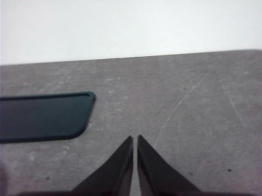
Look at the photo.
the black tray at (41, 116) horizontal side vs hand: left
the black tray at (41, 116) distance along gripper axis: 0.244 m
